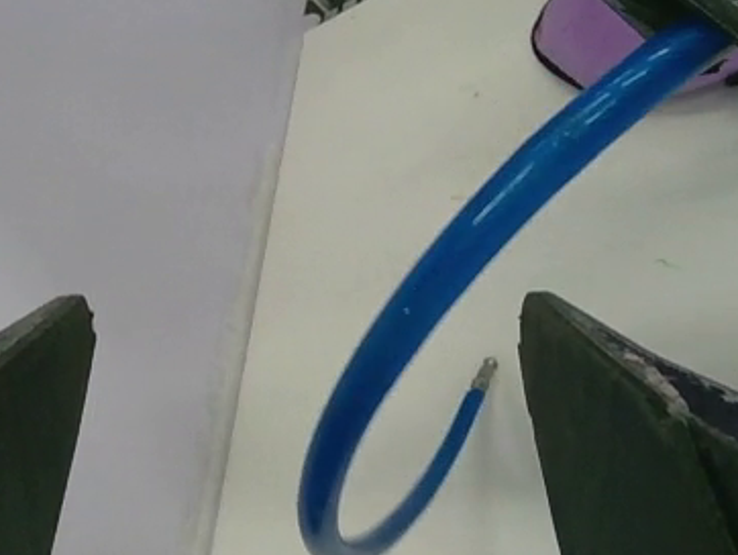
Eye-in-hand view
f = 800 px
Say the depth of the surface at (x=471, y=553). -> 50.9 centimetres
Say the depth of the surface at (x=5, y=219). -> 59.3 centimetres
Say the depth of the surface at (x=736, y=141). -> 48.5 centimetres
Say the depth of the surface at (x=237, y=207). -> 76.8 centimetres
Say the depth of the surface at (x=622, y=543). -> 10.6 centimetres
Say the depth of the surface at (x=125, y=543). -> 62.7 centimetres
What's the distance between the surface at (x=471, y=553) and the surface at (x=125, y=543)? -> 28.2 centimetres
